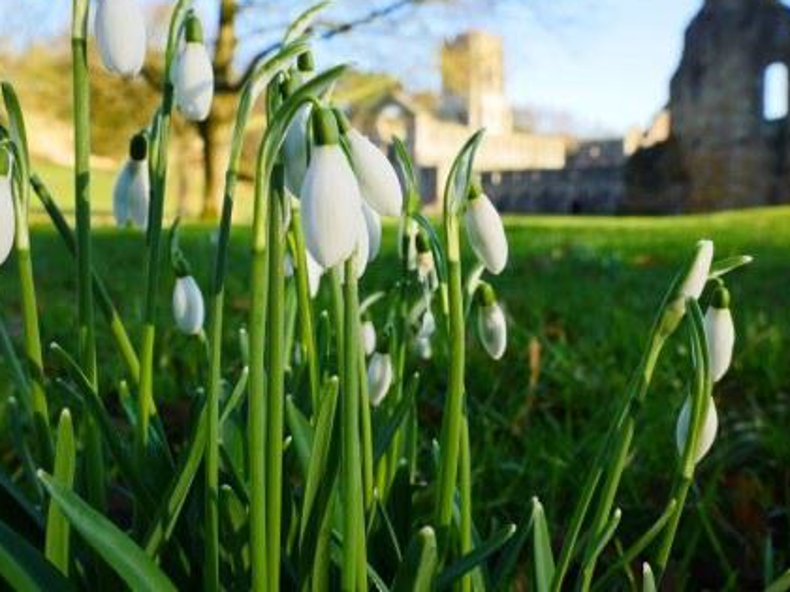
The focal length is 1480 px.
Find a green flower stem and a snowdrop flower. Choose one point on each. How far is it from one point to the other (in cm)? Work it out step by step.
Green flower stem: pixel (160, 200), depth ≈ 29.0 cm
Snowdrop flower: pixel (330, 196), depth ≈ 24.2 cm
Offset across the image ≈ 3.7 cm
Depth offset = 29.0 - 24.2 = 4.8 cm
Distance = √(offset across the image² + depth offset²) = √(3.7² + 4.8²) = 6.1 cm
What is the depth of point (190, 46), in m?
0.288
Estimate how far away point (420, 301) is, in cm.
35.8
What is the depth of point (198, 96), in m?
0.286
